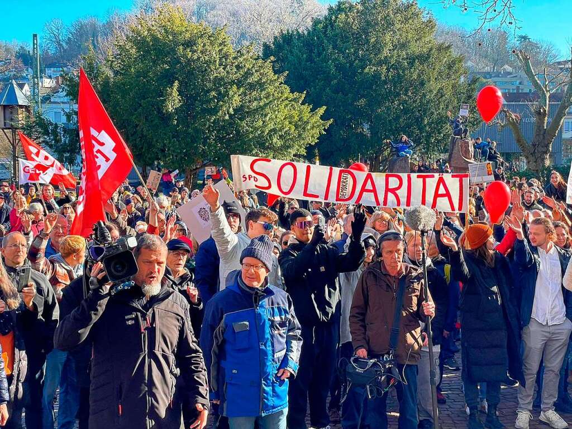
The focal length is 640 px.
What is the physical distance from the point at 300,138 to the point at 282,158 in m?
2.32

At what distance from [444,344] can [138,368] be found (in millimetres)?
4285

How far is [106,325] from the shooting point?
338cm

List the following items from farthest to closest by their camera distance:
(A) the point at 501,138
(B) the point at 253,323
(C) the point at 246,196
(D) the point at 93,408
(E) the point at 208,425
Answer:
(A) the point at 501,138
(C) the point at 246,196
(E) the point at 208,425
(B) the point at 253,323
(D) the point at 93,408

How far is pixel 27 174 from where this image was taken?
12.3 meters

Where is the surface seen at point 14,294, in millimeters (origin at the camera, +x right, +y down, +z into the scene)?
(-1898, 559, 4461)

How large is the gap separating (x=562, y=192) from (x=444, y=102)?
1082 inches

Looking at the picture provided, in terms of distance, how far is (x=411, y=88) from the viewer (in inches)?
1455

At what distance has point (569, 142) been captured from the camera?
5888 centimetres

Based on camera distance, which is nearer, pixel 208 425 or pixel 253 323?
pixel 253 323

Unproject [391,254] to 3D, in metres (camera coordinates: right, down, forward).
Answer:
(0.80, 0.31, 4.84)

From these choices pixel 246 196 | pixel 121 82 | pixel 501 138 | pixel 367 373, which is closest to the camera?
pixel 367 373

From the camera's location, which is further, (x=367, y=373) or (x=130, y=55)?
(x=130, y=55)

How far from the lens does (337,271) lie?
5.32m

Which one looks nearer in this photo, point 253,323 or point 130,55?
point 253,323

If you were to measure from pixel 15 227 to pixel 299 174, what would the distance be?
5384mm

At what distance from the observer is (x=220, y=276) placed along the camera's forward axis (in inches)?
214

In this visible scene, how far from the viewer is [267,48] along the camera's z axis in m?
39.3

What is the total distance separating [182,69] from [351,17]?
46.2 feet

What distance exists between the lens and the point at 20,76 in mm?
73188

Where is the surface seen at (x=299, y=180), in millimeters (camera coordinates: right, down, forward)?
(137, -355, 6637)

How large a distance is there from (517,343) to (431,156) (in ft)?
115

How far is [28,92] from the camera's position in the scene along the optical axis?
167ft
